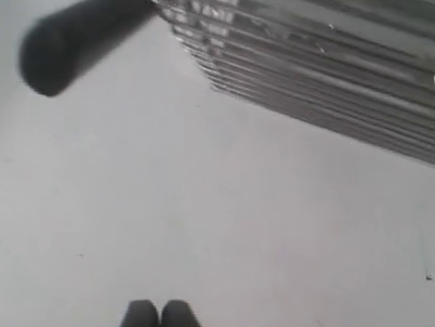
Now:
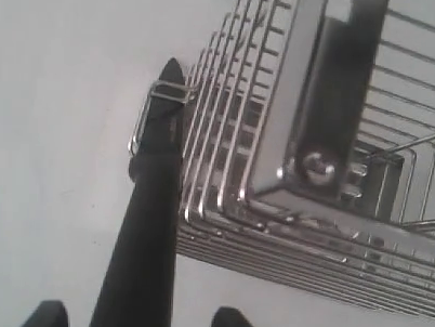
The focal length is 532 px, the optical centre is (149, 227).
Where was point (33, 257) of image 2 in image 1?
[134, 126]
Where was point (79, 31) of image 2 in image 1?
out of view
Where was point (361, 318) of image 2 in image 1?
out of view
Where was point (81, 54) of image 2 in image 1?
out of view
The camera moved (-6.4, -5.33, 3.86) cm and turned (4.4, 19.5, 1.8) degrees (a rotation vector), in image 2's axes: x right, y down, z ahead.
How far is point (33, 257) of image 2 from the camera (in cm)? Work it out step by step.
Same point in image 1: (134, 126)
Lens distortion: small
With the camera's turn undone = (134, 126) rotated by (-4.4, -19.5, -1.8) degrees = (-58, 166)
Parallax in x = -58 - 33 = -91 px
Pixels from centre = -58 - 149 = -207 px
Depth = (focal length * move right - pixels from centre * move ahead) / parallax = (532 * (-6.4) - (-207) * 3.86) / (-91) = (-3404.8 - (-799.02)) / (-91) = -2605.78 / (-91) = 28.6 cm
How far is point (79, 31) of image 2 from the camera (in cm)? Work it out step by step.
Same point in image 1: out of view, so can't triangulate
Depth by eye: about 30.9 cm
